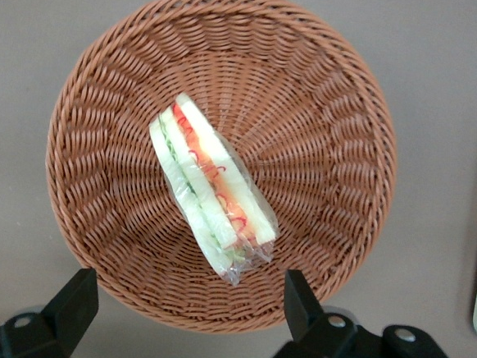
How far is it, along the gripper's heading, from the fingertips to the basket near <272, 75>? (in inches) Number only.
5.8
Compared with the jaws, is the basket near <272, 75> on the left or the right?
right
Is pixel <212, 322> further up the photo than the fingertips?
no
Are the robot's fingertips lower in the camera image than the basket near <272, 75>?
yes
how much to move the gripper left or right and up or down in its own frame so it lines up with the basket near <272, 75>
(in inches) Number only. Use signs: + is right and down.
2.5, -4.6
